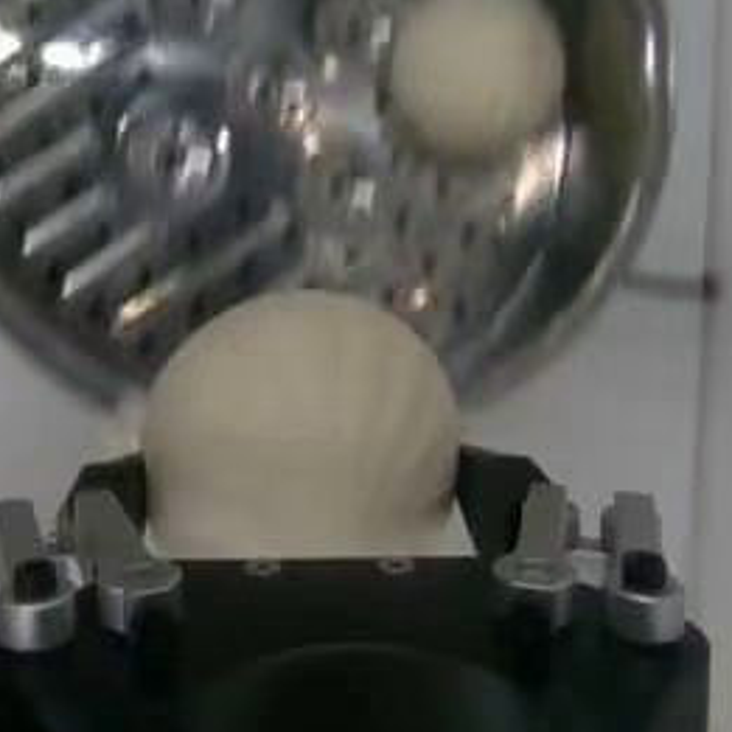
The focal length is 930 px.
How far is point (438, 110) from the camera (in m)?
0.378
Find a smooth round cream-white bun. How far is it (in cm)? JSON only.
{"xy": [478, 49], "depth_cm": 36.6}
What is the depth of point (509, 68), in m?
0.365
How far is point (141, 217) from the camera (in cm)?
37.7
